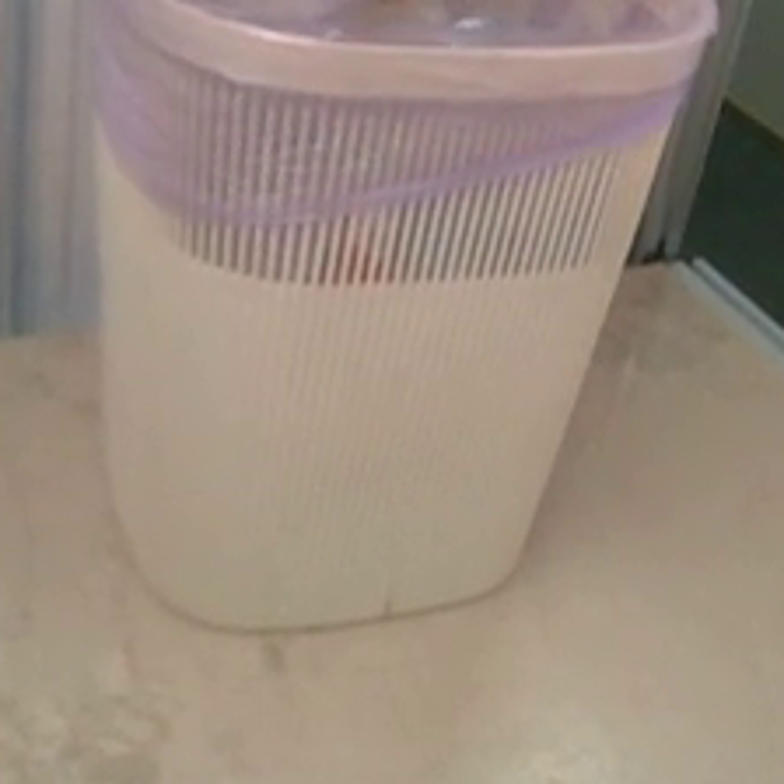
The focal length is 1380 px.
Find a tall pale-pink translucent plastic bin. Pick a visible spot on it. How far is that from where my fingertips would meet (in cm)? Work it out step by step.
Where the fingertips would meet: at (397, 726), depth: about 9.4 cm
Tall pale-pink translucent plastic bin: at (376, 201), depth: about 50.4 cm
Ahead = object depth - fingertip depth = 50.4 - 9.4 = 41.0 cm
Right of the fingertips: about -0.5 cm
Down from the fingertips: about -4.4 cm
Straight-line distance = sqrt(ahead^2 + right^2 + down^2) = sqrt(41.0^2 + (-0.5)^2 + (-4.4)^2) = 41.2 cm
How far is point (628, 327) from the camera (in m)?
0.926
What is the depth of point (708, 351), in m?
0.909
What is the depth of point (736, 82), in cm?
331.3
